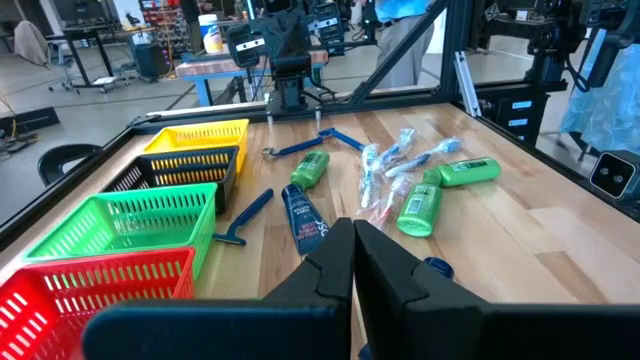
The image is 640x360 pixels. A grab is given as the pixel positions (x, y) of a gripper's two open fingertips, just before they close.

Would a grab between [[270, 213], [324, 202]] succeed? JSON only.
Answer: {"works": true}

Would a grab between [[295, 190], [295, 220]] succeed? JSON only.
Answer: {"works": false, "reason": "finger_hits_object"}

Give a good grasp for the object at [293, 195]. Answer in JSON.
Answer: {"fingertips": [[280, 222], [325, 211]]}

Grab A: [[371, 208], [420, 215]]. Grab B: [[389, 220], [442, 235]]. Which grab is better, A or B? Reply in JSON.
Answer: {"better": "B", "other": "finger_hits_object"}

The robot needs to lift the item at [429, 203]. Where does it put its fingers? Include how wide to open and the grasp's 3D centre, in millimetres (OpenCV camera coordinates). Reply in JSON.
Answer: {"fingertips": [[395, 208], [446, 218]], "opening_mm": 58, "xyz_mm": [115, 35, 378]}

